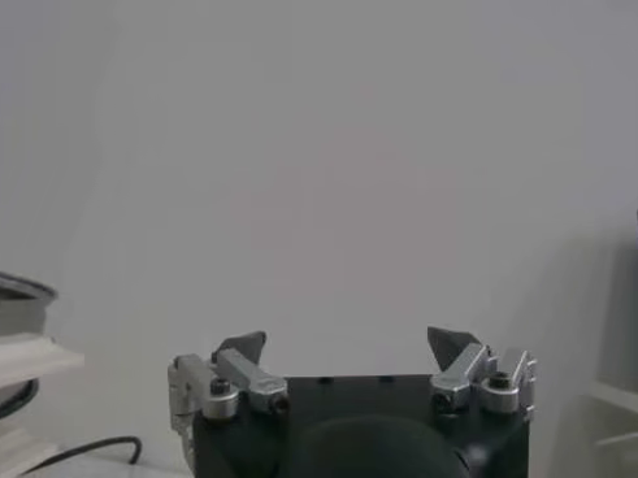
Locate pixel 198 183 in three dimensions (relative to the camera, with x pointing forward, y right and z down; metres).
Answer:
(0.586, -0.161, -0.074)

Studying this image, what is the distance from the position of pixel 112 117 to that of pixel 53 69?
0.096 metres

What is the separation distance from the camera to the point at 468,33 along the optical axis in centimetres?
64.4

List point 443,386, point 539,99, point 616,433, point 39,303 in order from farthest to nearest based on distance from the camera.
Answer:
point 539,99, point 616,433, point 39,303, point 443,386

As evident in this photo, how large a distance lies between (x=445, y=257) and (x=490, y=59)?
1.029 ft

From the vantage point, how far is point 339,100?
0.614m

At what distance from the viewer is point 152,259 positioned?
22.76 inches

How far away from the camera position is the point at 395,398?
0.149 metres

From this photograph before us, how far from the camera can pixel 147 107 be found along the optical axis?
58.3 cm

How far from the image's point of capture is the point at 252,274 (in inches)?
23.17

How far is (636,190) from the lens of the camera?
0.649 metres

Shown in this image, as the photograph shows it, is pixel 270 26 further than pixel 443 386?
Yes

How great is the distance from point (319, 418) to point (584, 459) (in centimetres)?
64.9

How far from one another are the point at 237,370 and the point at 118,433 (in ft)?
1.671

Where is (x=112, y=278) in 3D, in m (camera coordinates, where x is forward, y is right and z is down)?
(0.575, -0.271, 0.052)

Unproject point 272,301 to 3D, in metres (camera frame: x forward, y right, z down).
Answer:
(0.589, -0.063, 0.086)

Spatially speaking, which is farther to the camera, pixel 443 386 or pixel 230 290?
pixel 230 290

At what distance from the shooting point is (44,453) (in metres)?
0.286

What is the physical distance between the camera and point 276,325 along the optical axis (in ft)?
1.929

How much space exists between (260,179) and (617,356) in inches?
22.98

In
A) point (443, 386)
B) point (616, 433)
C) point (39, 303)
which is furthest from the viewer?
point (616, 433)

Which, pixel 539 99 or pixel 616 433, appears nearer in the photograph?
pixel 616 433

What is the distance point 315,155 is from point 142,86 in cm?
24.6
